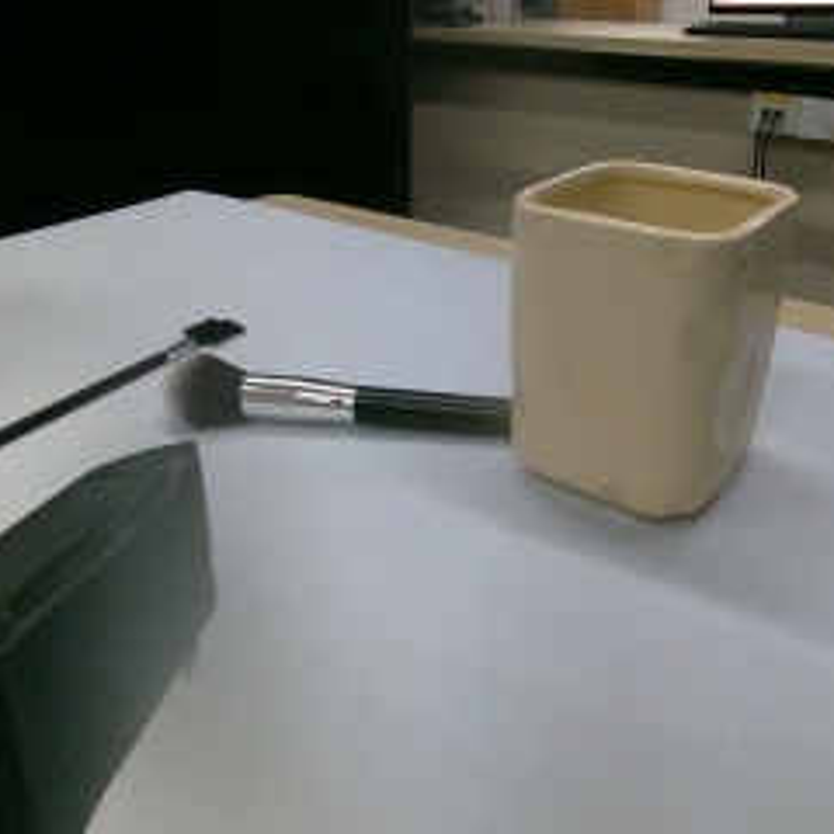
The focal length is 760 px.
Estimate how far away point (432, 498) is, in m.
0.290
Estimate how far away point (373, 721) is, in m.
0.204
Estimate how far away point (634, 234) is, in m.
0.225
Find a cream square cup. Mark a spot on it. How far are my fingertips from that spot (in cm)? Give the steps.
Where the fingertips would meet: pixel (569, 459), depth: about 11.2 cm
Cream square cup: pixel (651, 241), depth: about 22.4 cm
Ahead = object depth - fingertip depth = 22.4 - 11.2 = 11.2 cm
Right of the fingertips: about 3.3 cm
Down from the fingertips: about -5.8 cm
Distance = sqrt(ahead^2 + right^2 + down^2) = sqrt(11.2^2 + 3.3^2 + (-5.8)^2) = 13.0 cm
